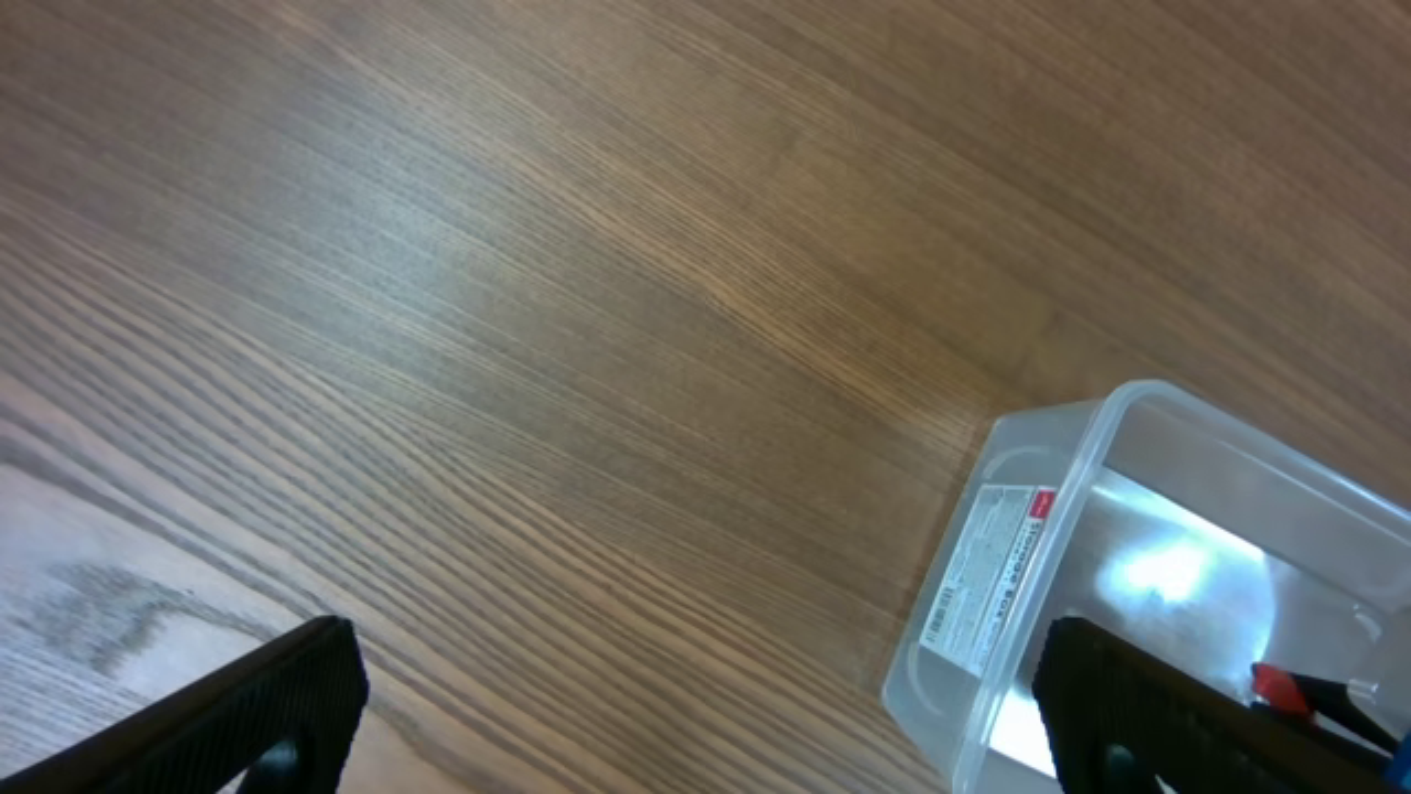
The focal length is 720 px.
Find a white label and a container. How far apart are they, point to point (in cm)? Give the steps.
White label: pixel (966, 616), depth ~ 29.9 cm
Container: pixel (1149, 521), depth ~ 37.7 cm
Difference in the image plane ~ 12.9 cm
Depth difference = 37.7 - 29.9 = 7.8 cm
Straight-line distance = sqrt(difference in the image plane**2 + depth difference**2) = sqrt(12.9**2 + 7.8**2) = 15.1 cm
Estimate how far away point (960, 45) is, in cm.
37.3
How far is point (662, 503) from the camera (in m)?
0.335
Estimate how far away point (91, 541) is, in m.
0.296
